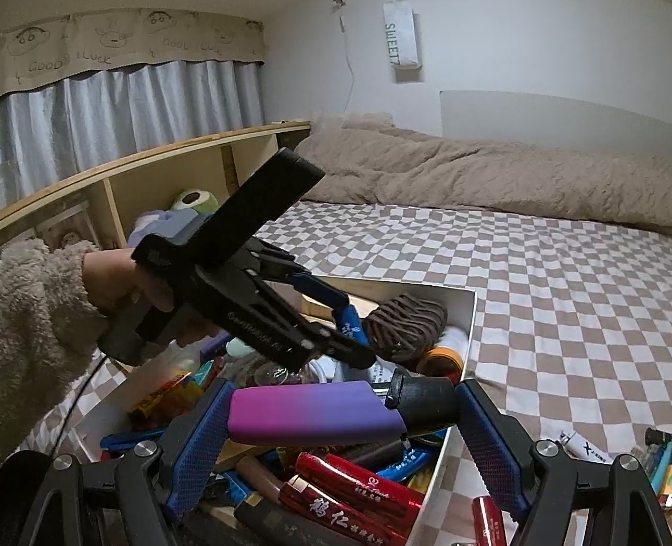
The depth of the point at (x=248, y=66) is 1.322 m.
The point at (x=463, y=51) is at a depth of 0.967 m.
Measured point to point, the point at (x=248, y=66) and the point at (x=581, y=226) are 1.562 m apart.
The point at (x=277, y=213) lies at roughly 0.172 m from the camera.
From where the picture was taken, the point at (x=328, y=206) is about 1.106 m away.
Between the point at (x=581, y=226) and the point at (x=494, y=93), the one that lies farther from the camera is the point at (x=494, y=93).
